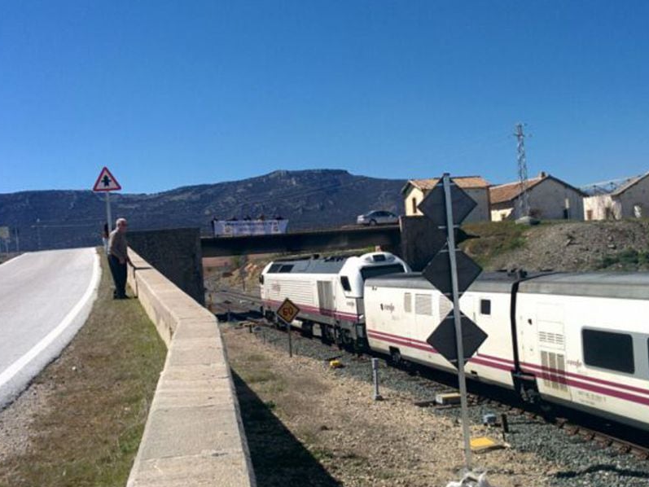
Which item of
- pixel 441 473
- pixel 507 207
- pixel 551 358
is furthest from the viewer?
pixel 507 207

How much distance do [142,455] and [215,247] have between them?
1909 inches

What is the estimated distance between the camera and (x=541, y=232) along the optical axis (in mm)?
59943

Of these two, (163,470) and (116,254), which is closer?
(163,470)

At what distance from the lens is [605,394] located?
11.1m

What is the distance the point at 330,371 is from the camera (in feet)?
69.7

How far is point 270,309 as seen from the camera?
3846 cm

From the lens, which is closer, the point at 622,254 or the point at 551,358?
the point at 551,358

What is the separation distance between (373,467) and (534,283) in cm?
458

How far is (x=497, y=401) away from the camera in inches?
606

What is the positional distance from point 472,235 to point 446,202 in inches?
2176

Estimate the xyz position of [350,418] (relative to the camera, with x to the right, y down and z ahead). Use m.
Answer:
(0.51, 3.42, 14.15)

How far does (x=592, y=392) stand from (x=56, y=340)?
9.03 meters

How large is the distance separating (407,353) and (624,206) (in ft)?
203

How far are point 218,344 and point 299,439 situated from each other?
12.3 feet

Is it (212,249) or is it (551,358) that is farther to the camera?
(212,249)

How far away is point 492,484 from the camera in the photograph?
9.91 meters

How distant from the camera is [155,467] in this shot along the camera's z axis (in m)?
4.46

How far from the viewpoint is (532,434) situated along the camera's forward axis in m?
12.5

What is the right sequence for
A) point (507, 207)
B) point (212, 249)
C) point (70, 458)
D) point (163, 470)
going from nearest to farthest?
point (163, 470), point (70, 458), point (212, 249), point (507, 207)

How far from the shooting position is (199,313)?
11560 millimetres

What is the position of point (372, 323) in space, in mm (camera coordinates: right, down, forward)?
(1467, 2449, 22083)

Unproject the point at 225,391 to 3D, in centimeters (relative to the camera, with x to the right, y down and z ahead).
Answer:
(-87, 131, 646)
